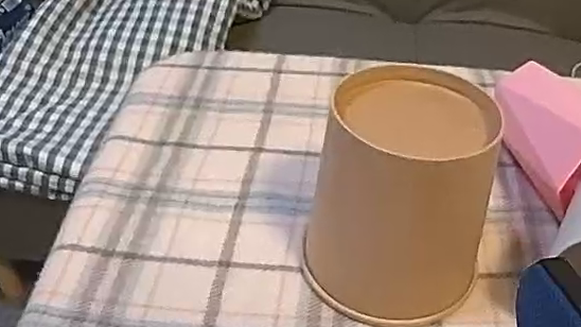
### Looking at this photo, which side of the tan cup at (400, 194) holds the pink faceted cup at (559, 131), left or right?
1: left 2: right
2: right

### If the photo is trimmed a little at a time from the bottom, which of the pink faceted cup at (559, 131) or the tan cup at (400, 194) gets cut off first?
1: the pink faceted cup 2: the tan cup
2: the tan cup

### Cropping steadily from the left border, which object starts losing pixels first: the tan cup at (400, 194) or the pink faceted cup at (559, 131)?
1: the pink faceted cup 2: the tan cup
2: the tan cup

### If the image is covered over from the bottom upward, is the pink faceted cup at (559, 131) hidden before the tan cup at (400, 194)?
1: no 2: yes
1: no

